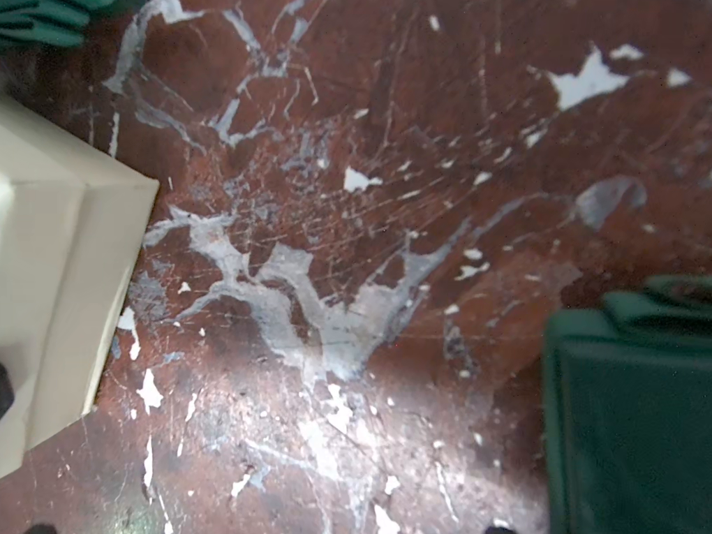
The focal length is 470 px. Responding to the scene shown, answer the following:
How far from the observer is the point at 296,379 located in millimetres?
134

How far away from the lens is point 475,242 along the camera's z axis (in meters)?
0.118

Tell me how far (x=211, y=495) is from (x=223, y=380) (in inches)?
1.53

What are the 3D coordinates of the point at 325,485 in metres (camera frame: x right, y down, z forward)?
(-0.010, 0.059, 0.136)

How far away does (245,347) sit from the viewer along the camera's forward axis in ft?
0.449

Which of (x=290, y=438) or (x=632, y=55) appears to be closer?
(x=632, y=55)

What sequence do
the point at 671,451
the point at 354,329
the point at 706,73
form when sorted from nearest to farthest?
1. the point at 671,451
2. the point at 706,73
3. the point at 354,329

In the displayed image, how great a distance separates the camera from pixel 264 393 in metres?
0.138

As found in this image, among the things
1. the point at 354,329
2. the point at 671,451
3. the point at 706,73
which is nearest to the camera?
the point at 671,451

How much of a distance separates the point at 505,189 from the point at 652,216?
0.090 feet

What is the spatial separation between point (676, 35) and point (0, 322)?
0.152m

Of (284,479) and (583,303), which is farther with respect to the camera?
(284,479)

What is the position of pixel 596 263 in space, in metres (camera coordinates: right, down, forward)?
(0.049, 0.000, 0.113)

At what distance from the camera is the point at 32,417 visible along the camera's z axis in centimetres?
12.2

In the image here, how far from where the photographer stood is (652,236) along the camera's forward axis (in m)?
0.110

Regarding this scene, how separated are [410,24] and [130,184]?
3.17 inches

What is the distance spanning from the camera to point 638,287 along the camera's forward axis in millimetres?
112

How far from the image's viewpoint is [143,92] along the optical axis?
0.440 ft

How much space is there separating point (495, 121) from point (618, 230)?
3.3 centimetres

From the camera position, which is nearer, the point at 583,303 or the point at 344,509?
the point at 583,303

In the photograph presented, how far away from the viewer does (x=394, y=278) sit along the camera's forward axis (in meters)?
0.123

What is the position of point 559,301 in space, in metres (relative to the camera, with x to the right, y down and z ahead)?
(0.043, 0.007, 0.115)

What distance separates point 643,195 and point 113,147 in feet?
0.456
